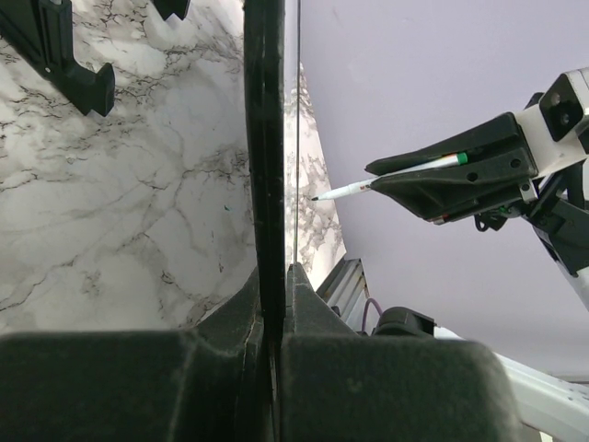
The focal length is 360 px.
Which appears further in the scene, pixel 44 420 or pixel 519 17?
pixel 519 17

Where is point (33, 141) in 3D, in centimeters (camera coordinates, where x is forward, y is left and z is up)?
(19.2, 14.2, 4.5)

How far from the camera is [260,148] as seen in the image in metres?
0.068

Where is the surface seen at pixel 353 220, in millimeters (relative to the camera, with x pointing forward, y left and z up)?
(761, -120, 10)

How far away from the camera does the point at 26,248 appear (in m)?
0.180

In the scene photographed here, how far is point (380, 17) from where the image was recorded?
649 millimetres

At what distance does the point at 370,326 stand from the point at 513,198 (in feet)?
1.703

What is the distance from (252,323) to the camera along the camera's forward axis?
85 millimetres

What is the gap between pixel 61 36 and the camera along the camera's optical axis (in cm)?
18.8

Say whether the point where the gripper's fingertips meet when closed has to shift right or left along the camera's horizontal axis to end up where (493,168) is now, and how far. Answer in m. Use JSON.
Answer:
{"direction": "right", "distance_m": 0.164}

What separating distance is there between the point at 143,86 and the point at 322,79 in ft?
1.637

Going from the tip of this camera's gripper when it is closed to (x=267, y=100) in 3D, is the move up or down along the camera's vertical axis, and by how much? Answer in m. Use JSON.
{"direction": "up", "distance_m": 0.041}

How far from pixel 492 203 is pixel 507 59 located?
0.430 metres

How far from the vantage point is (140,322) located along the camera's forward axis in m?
0.236

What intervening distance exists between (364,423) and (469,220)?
0.731m

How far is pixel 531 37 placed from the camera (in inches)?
22.85

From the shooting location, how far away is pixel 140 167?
0.852 ft

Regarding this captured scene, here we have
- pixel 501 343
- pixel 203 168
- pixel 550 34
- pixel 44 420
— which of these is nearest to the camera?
pixel 44 420

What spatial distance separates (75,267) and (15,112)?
8.7cm

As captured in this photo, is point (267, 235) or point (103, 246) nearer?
point (267, 235)

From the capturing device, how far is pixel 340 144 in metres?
0.730

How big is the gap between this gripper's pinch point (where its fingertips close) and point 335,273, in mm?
499

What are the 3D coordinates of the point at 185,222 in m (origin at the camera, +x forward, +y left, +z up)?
(0.294, 0.091, 0.002)

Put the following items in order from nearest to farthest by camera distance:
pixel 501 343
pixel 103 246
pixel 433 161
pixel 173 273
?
pixel 103 246, pixel 173 273, pixel 433 161, pixel 501 343

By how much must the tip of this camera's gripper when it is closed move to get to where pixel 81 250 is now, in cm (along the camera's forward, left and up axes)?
(5.8, 11.9, 0.4)

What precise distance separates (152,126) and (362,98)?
0.507 meters

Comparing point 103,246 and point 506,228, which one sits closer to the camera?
point 103,246
